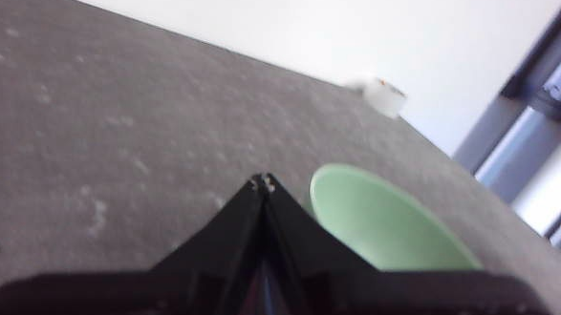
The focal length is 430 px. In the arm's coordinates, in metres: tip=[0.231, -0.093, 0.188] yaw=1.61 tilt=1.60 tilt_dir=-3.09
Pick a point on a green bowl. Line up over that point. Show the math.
Green bowl: pixel (368, 214)
Going straight down, the gripper lands: below the image
Gap right in the image: about 0.152 m
Gap up in the image: about 0.214 m
Image right, in the arm's axes = (cos(yaw), sin(yaw)) = (cos(1.61), sin(1.61)) = (-0.039, 0.999)
Image up, in the arm's axes = (-sin(yaw), cos(yaw)) = (-0.999, -0.039)
Move = gap right * image right + gap up * image up = 0.152 * (-0.039, 0.999) + 0.214 * (-0.999, -0.039) = (-0.220, 0.144) m
New position = tip + move = (0.231, -0.093) + (-0.220, 0.144) = (0.011, 0.051) m
Length of the move = sqrt((-0.220)^2 + 0.144^2) = 0.263 m
Lined up before the move (within 0.02 m)? 0.263 >= 0.02, so no
